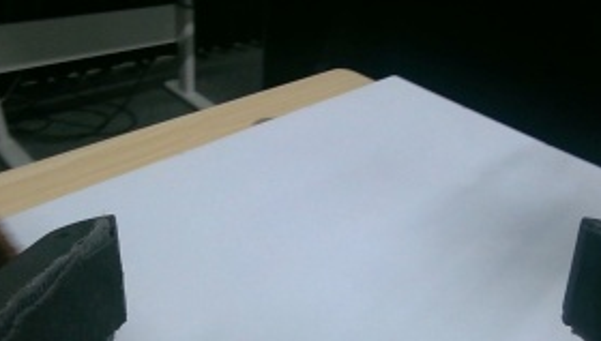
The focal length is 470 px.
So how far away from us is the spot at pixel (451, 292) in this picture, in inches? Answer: 15 inches
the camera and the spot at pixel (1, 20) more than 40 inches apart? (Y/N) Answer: Y
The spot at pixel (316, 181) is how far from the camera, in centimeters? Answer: 49 centimeters
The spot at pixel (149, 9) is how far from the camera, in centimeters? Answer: 186 centimeters
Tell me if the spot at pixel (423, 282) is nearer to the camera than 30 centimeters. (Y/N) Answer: N
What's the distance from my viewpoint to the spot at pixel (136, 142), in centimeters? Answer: 55 centimeters
